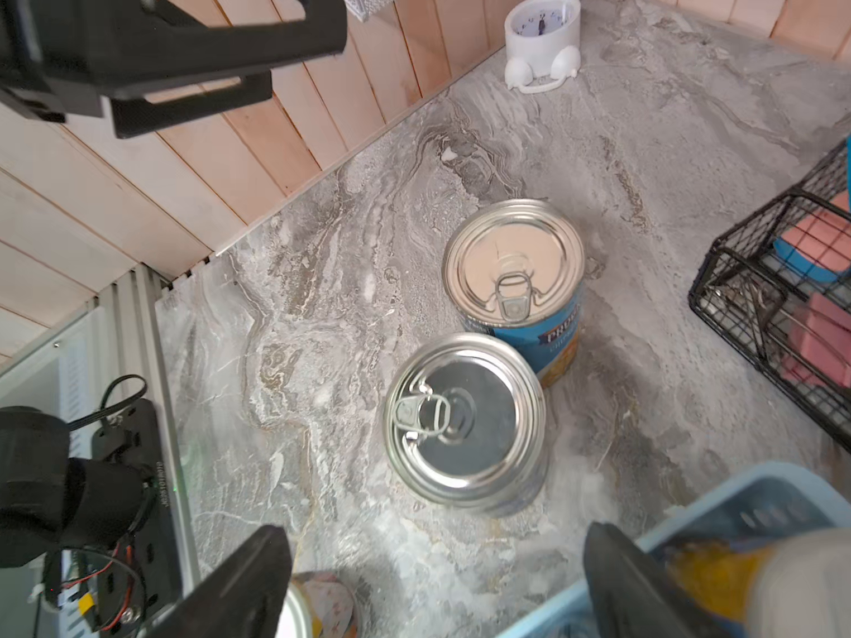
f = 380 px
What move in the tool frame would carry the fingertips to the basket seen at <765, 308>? Right by 9.3 inches, down by 0.8 inches and forward by 7.6 inches
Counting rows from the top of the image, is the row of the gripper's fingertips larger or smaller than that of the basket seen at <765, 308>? Larger
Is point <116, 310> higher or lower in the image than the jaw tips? Higher
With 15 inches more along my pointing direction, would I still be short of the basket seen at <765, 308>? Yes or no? No
